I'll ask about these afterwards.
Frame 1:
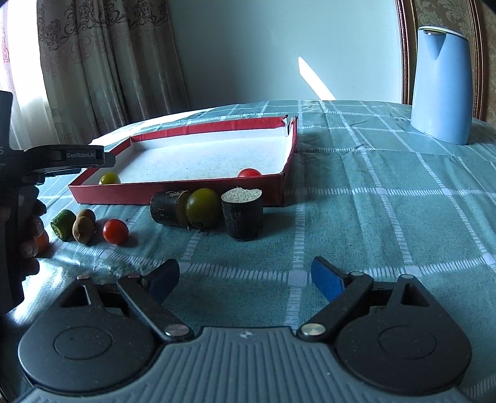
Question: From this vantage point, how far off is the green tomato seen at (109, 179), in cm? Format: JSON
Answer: {"result_cm": 28.0}

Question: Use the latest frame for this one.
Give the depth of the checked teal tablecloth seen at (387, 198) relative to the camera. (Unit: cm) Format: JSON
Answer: {"result_cm": 20.4}

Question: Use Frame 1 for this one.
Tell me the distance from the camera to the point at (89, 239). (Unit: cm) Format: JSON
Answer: {"result_cm": 21.7}

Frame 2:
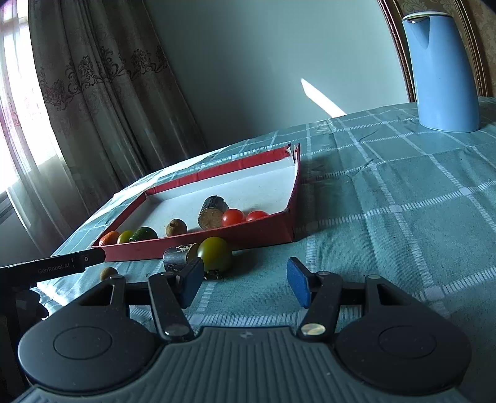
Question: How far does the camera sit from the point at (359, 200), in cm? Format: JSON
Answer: {"result_cm": 23.0}

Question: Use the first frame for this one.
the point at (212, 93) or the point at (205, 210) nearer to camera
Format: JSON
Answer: {"result": "point at (205, 210)"}

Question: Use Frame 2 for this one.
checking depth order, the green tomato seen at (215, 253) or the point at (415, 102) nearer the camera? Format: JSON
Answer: {"result": "green tomato seen at (215, 253)"}

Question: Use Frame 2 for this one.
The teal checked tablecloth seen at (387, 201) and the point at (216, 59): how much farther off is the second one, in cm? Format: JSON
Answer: {"result_cm": 89.1}

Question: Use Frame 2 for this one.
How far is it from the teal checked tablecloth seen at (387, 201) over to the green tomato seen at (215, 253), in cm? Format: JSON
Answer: {"result_cm": 17.9}

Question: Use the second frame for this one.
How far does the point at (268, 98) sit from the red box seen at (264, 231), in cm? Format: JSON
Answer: {"result_cm": 107.1}

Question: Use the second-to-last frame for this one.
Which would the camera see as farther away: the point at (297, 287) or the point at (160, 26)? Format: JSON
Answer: {"result": "point at (160, 26)"}

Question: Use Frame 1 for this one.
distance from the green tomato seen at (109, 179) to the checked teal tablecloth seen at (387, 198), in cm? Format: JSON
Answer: {"result_cm": 34.3}

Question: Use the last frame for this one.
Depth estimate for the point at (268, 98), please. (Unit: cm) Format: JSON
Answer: {"result_cm": 110.7}

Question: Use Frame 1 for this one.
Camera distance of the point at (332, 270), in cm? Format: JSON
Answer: {"result_cm": 10.5}

